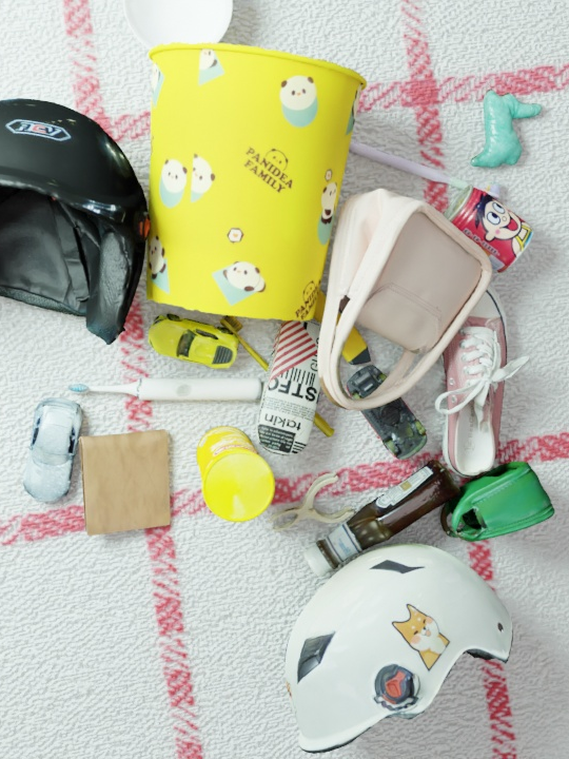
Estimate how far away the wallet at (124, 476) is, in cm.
111.2
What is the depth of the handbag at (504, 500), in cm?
112.8
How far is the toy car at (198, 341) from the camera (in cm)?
111.0
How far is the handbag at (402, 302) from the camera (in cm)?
106.3
